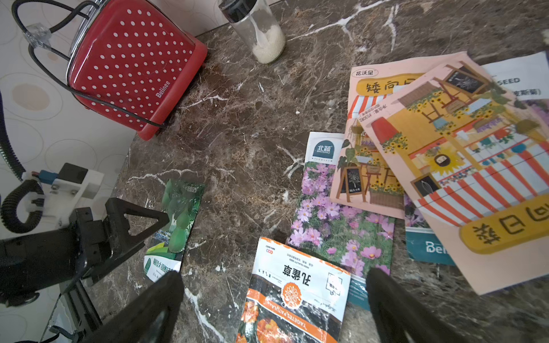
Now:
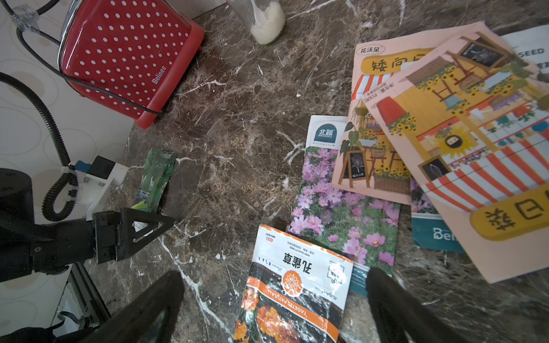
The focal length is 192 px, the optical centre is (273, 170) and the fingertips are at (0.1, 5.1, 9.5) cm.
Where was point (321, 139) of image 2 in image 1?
[319, 155]
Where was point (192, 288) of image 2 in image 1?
[191, 300]
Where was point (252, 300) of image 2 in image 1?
[252, 313]
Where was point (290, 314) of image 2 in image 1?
[289, 326]
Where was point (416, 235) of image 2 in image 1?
[410, 248]
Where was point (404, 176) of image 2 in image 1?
[398, 191]
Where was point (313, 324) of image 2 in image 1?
[312, 336]
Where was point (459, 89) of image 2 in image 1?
[445, 112]
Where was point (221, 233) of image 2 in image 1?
[221, 245]
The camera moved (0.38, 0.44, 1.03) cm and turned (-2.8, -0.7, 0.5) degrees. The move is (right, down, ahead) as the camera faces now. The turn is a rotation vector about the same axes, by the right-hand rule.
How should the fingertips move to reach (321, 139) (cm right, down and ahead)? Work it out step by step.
Same point in image 1: (319, 155)
Lens distortion: small
With the camera's turn undone = (319, 155) rotated by (2.8, 0.7, -0.5) degrees = (322, 145)
Shift in y = 145 − 139 = 6 px, too small to triangulate
Depth by eye ≈ 23.4 cm
Right of the camera ≈ 5.8 cm
Down from the camera ≈ -3.5 cm
Offset = (right, down, depth) − fingertips = (5.8, -3.5, 23.4) − (0.1, 5.1, 9.5) = (5.7, -8.6, 13.9) cm
Between the fingers? no
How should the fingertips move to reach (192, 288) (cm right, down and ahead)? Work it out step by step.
Same point in image 1: (191, 300)
Lens distortion: small
With the camera's turn undone = (191, 300) rotated by (2.8, 0.7, -0.5) degrees = (197, 287)
Shift in x = 197 − 192 = 5 px, too small to triangulate
Depth by eye ≈ 30.0 cm
Right of the camera ≈ -12.6 cm
Down from the camera ≈ 17.2 cm
Offset = (right, down, depth) − fingertips = (-12.6, 17.2, 30.0) − (0.1, 5.1, 9.5) = (-12.7, 12.1, 20.5) cm
Between the fingers? no
